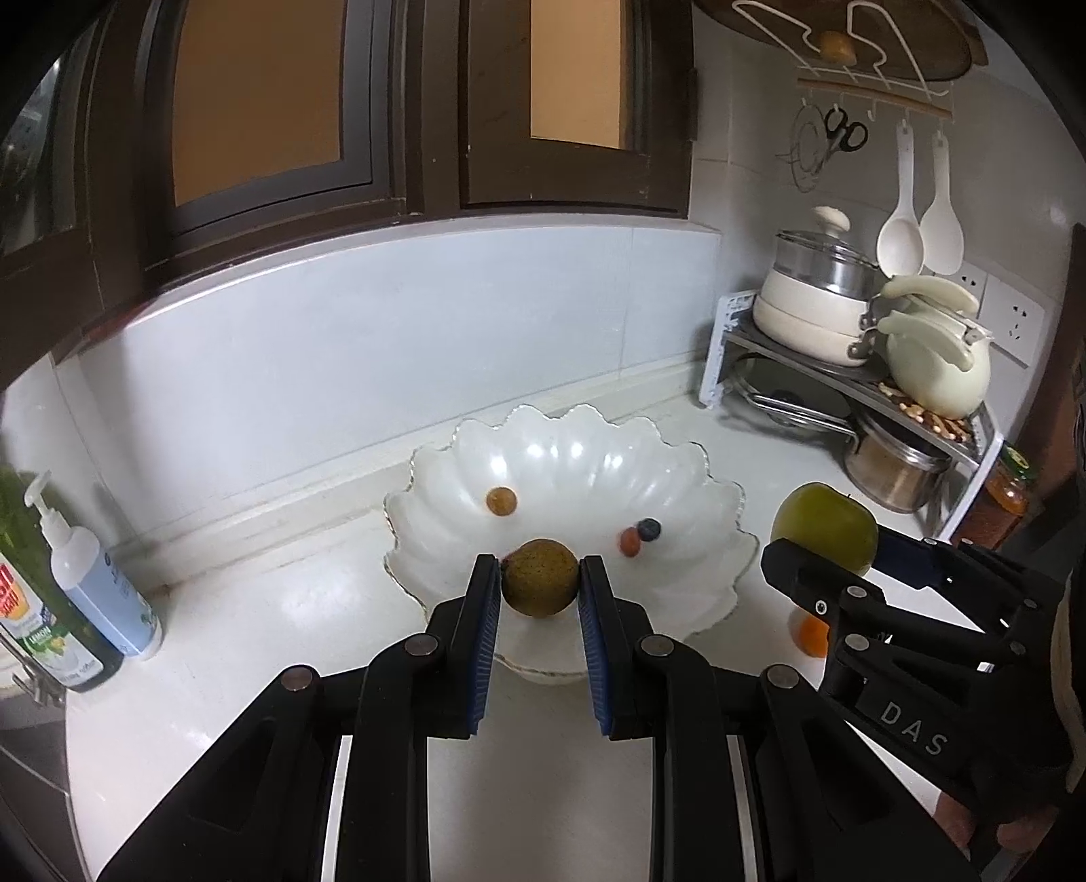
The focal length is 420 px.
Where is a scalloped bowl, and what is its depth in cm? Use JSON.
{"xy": [582, 475], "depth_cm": 40.9}
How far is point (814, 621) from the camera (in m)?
0.252
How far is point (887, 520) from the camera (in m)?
0.373
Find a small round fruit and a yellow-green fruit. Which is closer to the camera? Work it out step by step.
Small round fruit: at (499, 501), depth ≈ 36.8 cm
Yellow-green fruit: at (541, 570), depth ≈ 11.3 cm
Compare the depths: 11.3 < 36.8
Closer to the camera: yellow-green fruit
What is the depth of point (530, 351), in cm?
42.4
